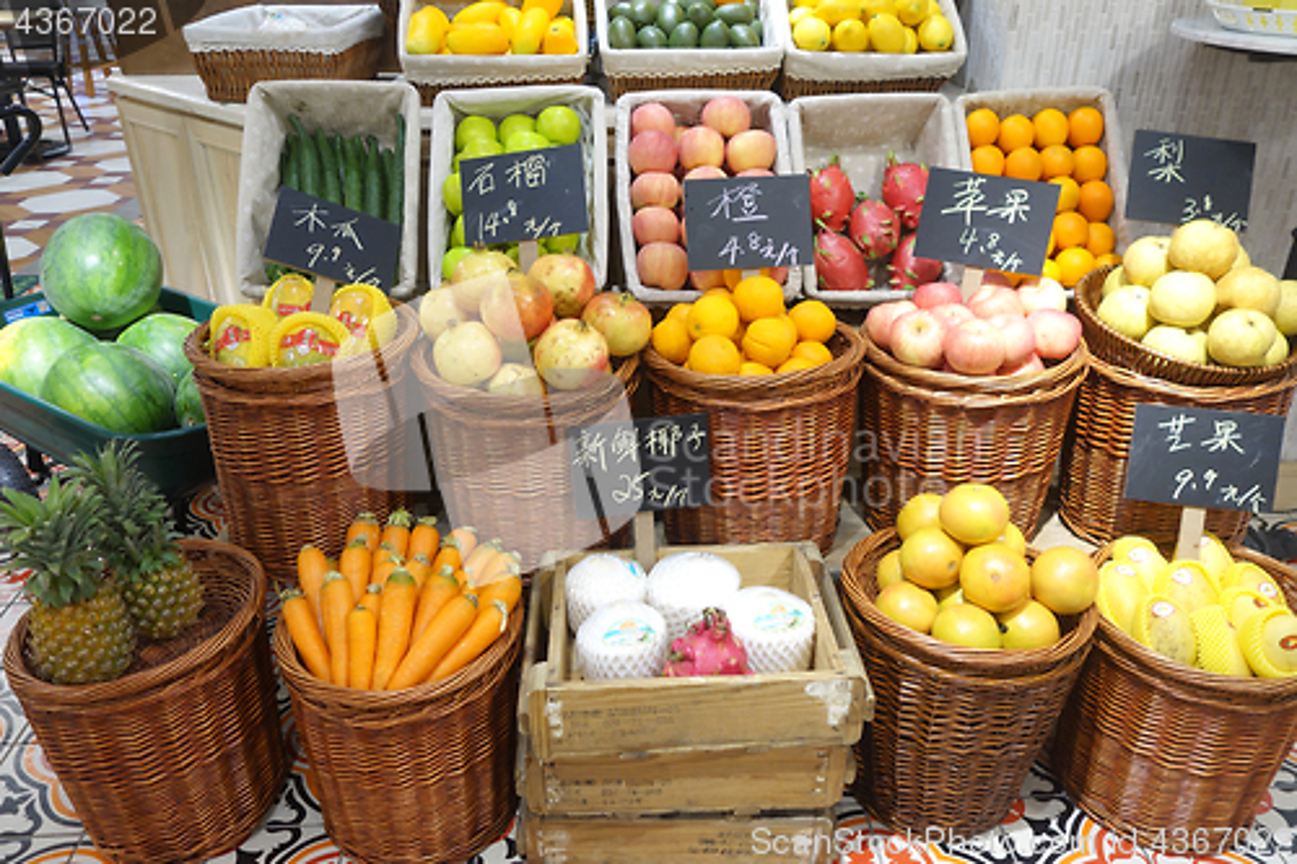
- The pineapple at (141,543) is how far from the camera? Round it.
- 1.6m
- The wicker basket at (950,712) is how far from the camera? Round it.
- 1.5m
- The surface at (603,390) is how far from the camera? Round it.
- 1.7m
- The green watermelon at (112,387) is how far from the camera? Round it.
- 2.1m
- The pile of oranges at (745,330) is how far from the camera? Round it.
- 1.8m
